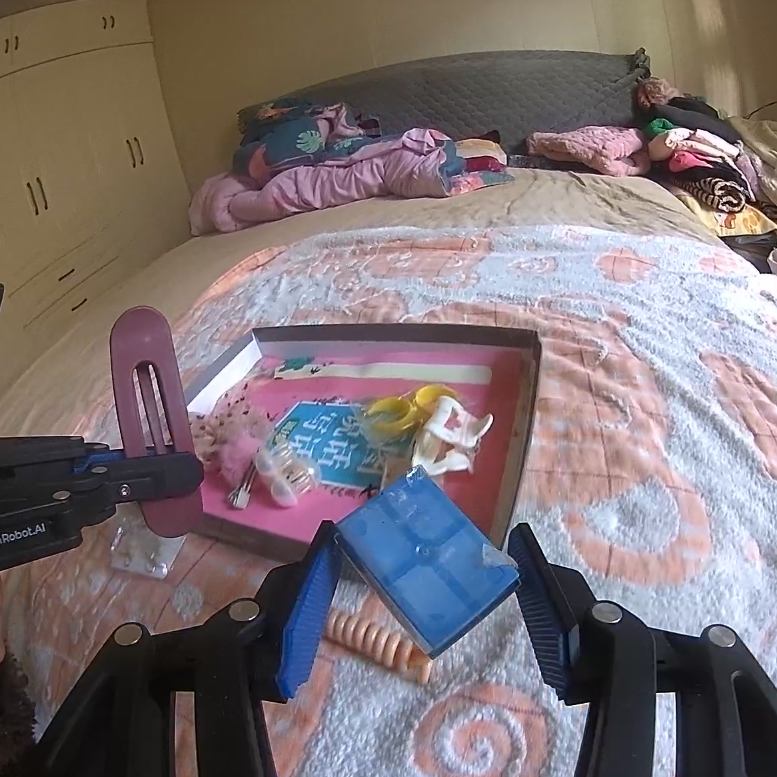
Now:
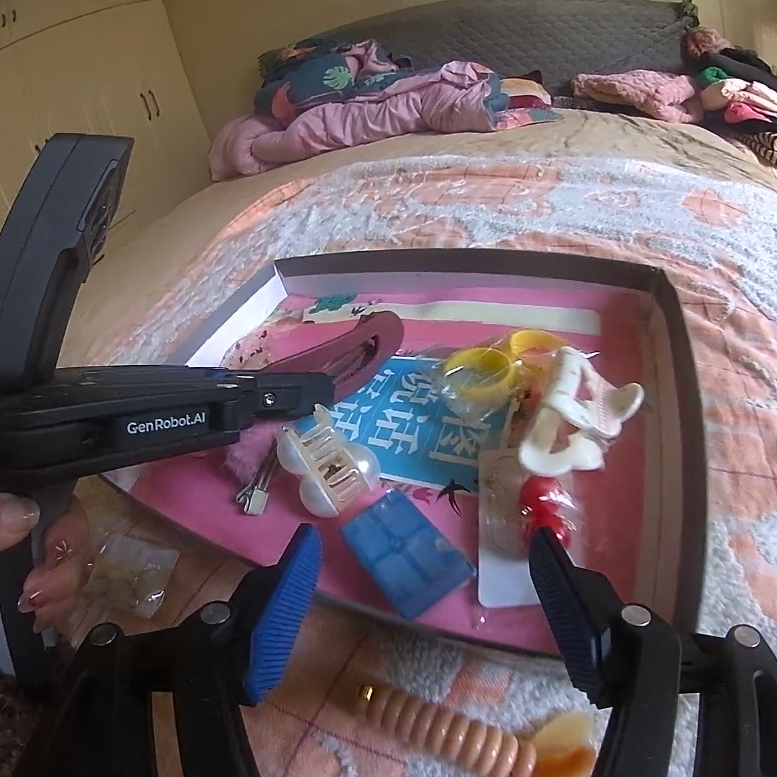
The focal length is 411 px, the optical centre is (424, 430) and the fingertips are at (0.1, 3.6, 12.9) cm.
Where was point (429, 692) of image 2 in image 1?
[349, 608]
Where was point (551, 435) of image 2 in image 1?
[435, 451]
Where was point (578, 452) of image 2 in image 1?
[451, 461]
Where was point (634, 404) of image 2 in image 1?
[483, 429]
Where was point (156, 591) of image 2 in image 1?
[168, 561]
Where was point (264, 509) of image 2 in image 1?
[247, 504]
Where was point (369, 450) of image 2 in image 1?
[317, 465]
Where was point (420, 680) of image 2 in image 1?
[343, 602]
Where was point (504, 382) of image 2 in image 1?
[402, 420]
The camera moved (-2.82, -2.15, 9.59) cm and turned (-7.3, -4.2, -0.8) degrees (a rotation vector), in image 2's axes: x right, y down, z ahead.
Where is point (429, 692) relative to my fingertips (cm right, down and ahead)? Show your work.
In image 1: (349, 608)
Lens distortion: too large to triangulate
Estimated depth ≈ 12.3 cm
Right of the camera ≈ 0.2 cm
Down from the camera ≈ 9.2 cm
From the fingertips = (right, down, depth) - fingertips = (0.2, 9.2, 12.3) - (0.1, 3.6, 12.9) = (0.1, 5.6, -0.6) cm
Would the fingertips close on that exact spot? no
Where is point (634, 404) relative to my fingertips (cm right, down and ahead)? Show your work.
In image 1: (483, 429)
Lens distortion: too large to triangulate
Estimated depth ≈ 14.2 cm
Right of the camera ≈ 8.0 cm
Down from the camera ≈ -1.0 cm
From the fingertips = (right, down, depth) - fingertips = (8.0, -1.0, 14.2) - (0.1, 3.6, 12.9) = (7.9, -4.6, 1.3) cm
Would the fingertips close on that exact spot? no
